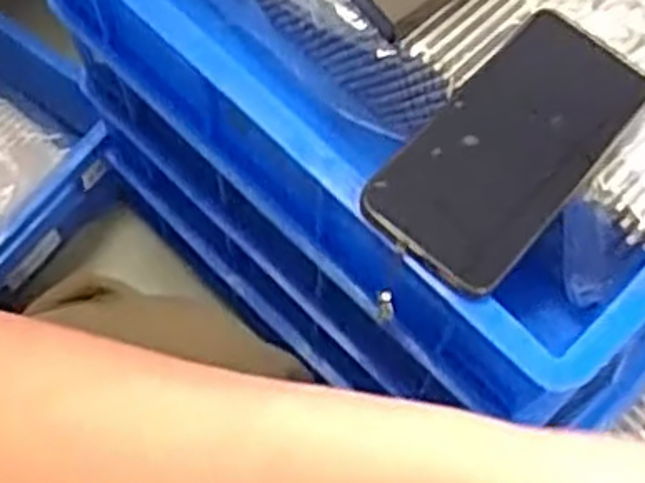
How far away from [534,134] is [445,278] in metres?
0.090

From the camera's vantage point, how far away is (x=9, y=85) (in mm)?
901

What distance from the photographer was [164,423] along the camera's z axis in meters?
0.299

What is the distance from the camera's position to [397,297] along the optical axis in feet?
1.755

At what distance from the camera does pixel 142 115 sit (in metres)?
0.664

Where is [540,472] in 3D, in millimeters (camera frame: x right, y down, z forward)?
(61, 64, 277)

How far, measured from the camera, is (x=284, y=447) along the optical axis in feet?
0.975

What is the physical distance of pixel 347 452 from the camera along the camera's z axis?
29.4 centimetres

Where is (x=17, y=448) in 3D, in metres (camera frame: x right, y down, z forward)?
(-0.089, 0.060, 0.294)

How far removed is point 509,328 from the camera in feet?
1.463

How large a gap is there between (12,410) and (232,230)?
16.15 inches

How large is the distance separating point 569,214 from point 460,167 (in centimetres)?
6.1

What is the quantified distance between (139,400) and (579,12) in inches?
13.49

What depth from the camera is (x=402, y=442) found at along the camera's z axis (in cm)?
29.3

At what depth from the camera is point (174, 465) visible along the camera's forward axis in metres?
0.296

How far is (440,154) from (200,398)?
0.694 ft

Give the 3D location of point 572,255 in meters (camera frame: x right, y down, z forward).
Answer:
(0.126, 0.007, 0.495)

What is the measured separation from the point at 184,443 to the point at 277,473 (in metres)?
0.029
